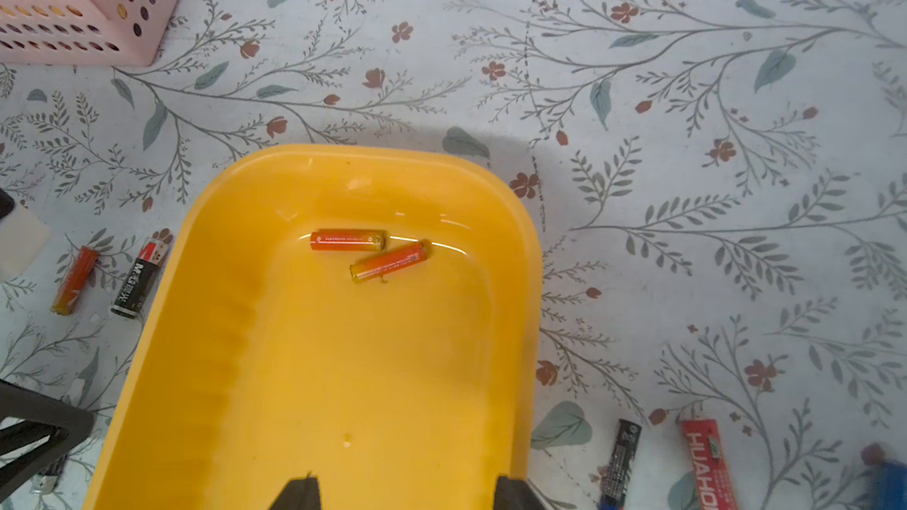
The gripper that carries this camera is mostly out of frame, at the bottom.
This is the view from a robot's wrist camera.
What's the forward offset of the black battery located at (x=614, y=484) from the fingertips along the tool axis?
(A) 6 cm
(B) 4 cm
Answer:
(A) 6 cm
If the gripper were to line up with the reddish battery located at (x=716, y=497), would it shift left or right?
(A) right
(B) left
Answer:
(A) right
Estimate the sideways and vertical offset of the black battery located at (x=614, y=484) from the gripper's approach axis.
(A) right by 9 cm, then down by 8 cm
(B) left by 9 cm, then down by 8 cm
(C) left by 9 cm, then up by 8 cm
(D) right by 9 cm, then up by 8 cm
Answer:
(A) right by 9 cm, then down by 8 cm
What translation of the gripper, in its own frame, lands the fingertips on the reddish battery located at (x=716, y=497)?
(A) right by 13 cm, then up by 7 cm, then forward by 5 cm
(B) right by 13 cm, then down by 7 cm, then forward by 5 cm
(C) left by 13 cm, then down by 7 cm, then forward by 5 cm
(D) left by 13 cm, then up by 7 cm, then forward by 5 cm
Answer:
(B) right by 13 cm, then down by 7 cm, then forward by 5 cm
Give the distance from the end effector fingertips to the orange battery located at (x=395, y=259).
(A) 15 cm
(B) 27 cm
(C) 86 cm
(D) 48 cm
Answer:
(A) 15 cm
